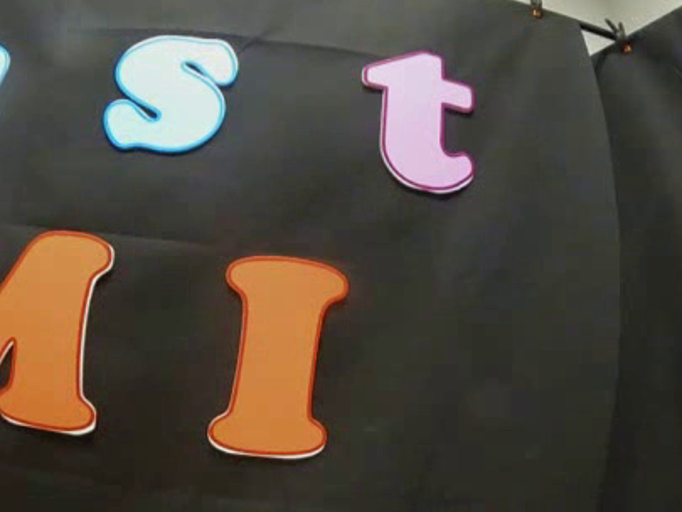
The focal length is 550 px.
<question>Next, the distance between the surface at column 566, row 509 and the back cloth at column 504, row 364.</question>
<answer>Around 31.7 centimeters.</answer>
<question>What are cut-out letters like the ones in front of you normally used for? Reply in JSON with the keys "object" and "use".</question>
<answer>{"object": "cut-out letters", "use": "spelling out words on a wall, board or banner"}</answer>
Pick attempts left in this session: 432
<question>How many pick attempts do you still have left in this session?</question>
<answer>432 pick attempts</answer>
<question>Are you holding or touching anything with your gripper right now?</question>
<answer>No, neither a gripper nor anything held by one can be seen in the view.</answer>
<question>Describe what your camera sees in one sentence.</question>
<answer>Large colourful cut-out letters in light blue, pink and orange are fixed to a black sheet that hangs like a backdrop.</answer>
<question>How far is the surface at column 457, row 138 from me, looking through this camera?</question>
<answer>It's roughly 92.2 centimeters from the lens.</answer>
